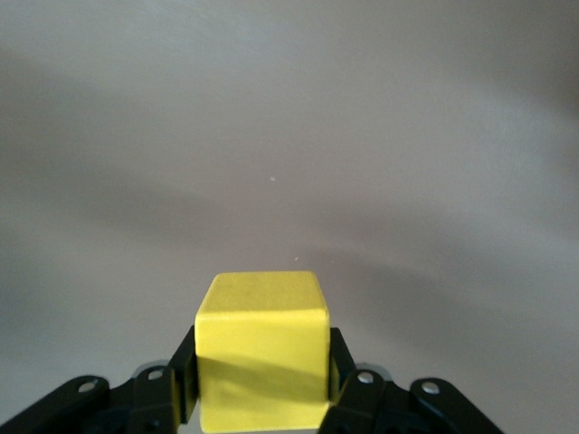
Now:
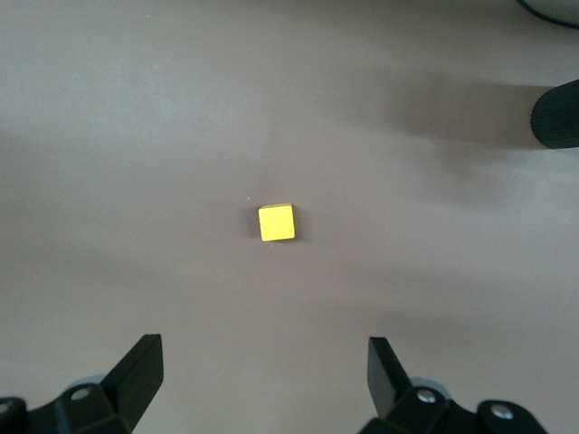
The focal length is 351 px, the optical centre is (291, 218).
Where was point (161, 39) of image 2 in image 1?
out of view
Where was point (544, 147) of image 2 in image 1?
out of view
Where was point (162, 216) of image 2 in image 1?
[126, 180]
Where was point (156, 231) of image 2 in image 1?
[114, 201]
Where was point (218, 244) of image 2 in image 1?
[211, 240]
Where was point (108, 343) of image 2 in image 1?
[33, 346]
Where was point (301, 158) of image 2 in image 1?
[375, 124]
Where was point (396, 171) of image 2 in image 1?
[533, 176]
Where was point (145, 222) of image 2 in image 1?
[98, 185]
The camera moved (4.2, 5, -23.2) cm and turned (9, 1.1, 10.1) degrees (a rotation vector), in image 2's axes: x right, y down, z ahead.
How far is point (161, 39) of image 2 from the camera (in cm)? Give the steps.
Same point in image 1: out of view, so can't triangulate
Depth by eye ~ 54.2 cm
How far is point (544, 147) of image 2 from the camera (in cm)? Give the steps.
Same point in image 1: out of view, so can't triangulate
Depth by eye ~ 55.1 cm
